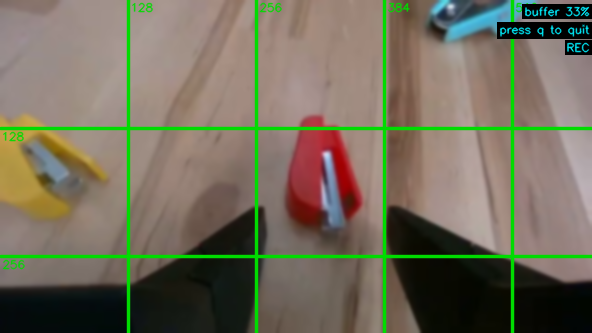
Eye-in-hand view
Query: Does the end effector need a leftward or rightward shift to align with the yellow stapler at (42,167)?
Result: left
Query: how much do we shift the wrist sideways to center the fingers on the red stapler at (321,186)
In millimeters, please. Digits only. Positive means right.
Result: -4
